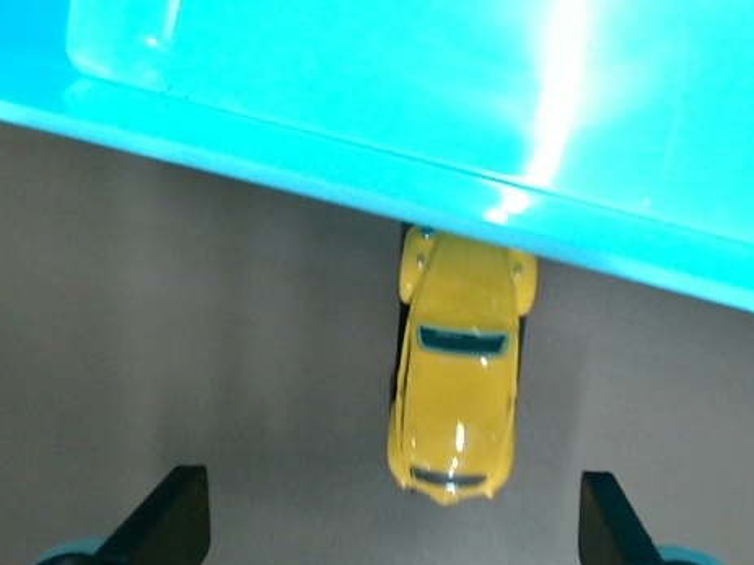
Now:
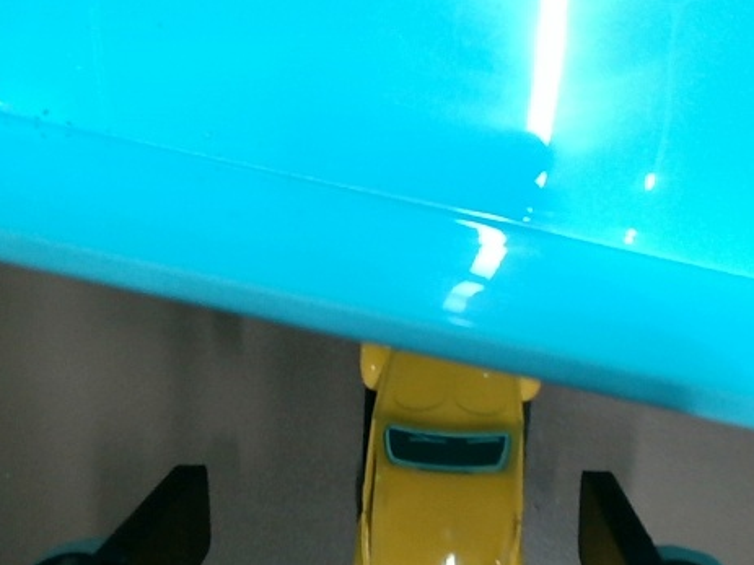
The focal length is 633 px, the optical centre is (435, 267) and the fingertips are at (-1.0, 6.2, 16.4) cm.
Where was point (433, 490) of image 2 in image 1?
[451, 370]
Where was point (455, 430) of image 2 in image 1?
[468, 329]
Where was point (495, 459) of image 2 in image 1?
[497, 349]
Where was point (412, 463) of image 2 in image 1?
[437, 350]
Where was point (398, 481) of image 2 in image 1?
[426, 363]
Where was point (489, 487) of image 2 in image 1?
[491, 369]
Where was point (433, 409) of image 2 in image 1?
[453, 313]
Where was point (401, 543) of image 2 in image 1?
[426, 410]
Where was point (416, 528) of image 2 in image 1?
[437, 399]
